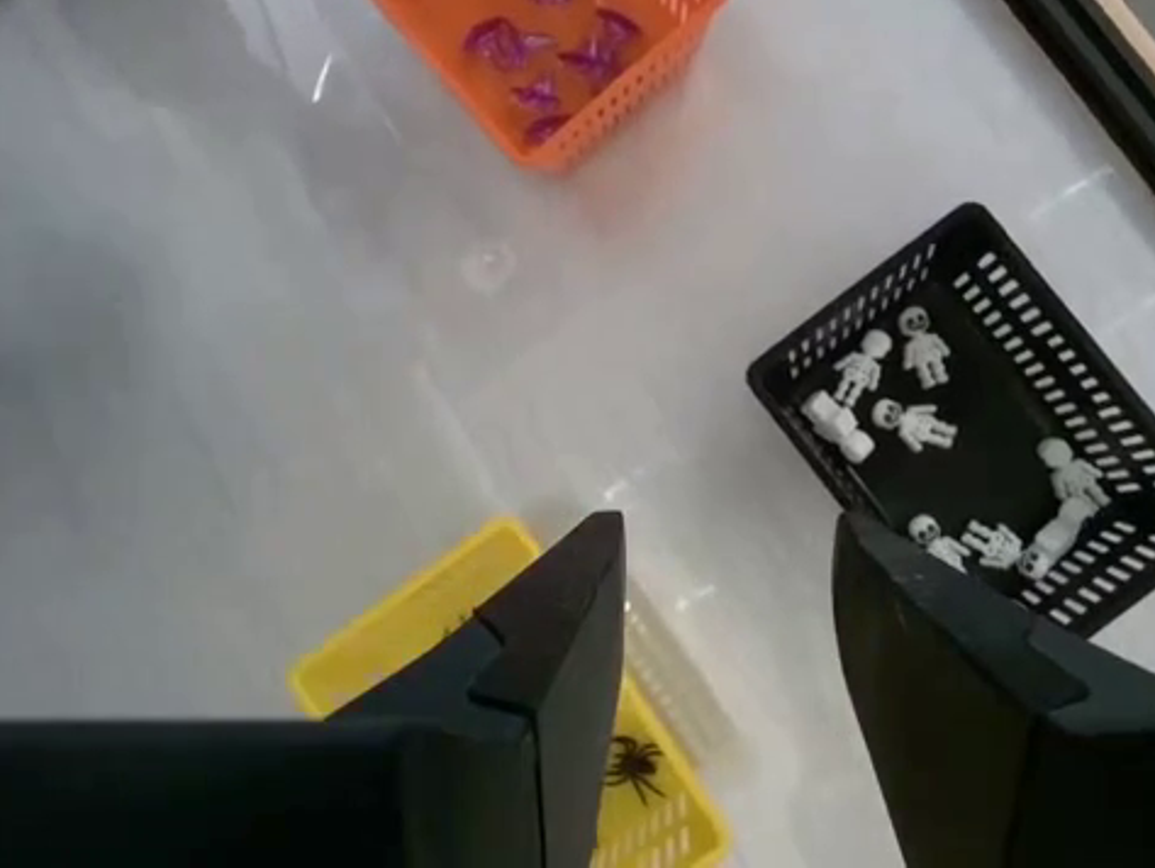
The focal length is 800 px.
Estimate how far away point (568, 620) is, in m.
0.074
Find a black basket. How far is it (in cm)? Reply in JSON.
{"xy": [995, 430], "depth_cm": 34.4}
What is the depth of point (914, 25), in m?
0.365
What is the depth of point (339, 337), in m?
0.377
